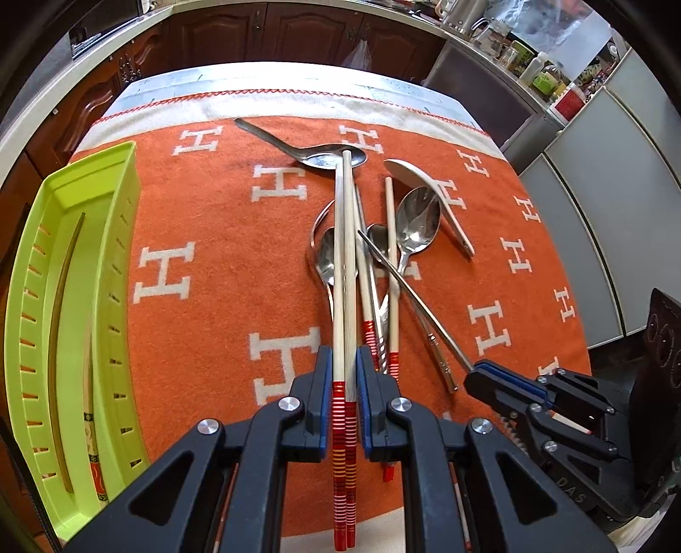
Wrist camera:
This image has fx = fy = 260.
1. How far does the steel spoon near (324, 155) sit from the orange blanket near (192, 204)?
128 mm
2. How far does pixel (311, 469) sit from the lime-green slotted tray near (119, 238)?
199 mm
3. How far does pixel (419, 278) sit from pixel (185, 241)?
185 mm
4. How far does pixel (270, 438) sit from pixel (247, 365)?
95 mm
5. How far does pixel (142, 395) sit from pixel (534, 125)?
955 mm
6. pixel (185, 241) further from lens than the lime-green slotted tray near (119, 238)
Return a boolean.
True
7. Depth order question: does the orange blanket near (192, 204) come after pixel (270, 438) going away from the camera? Return a boolean.
True
